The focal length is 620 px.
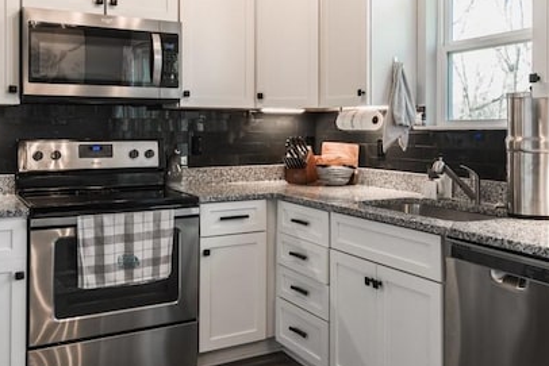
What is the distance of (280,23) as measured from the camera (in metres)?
3.57

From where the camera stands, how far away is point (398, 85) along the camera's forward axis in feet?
10.1

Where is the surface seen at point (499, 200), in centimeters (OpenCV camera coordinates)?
(101, 8, 271)

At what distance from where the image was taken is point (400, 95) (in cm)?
307

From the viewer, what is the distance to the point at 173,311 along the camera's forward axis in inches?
121

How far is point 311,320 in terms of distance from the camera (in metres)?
3.00

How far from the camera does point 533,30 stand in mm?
2137

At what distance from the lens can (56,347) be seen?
2836mm

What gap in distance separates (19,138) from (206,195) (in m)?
1.01

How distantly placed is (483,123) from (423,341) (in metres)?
1.19

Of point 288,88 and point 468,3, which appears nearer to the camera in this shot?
point 468,3

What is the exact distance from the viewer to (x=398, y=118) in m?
3.04

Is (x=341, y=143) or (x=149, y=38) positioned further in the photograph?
(x=341, y=143)

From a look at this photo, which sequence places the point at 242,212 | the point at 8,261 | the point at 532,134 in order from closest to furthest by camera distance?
the point at 532,134 < the point at 8,261 < the point at 242,212

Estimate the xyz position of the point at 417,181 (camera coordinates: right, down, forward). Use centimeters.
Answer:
(75, -1, 320)

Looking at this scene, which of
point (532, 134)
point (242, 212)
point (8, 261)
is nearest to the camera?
point (532, 134)

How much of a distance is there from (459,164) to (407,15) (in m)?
0.86

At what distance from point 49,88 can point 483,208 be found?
2088mm

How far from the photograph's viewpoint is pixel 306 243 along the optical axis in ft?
9.88

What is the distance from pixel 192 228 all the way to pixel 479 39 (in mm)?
1687

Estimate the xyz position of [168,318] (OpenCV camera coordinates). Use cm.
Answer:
(-51, 65, 306)

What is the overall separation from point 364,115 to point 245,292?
1.15 m
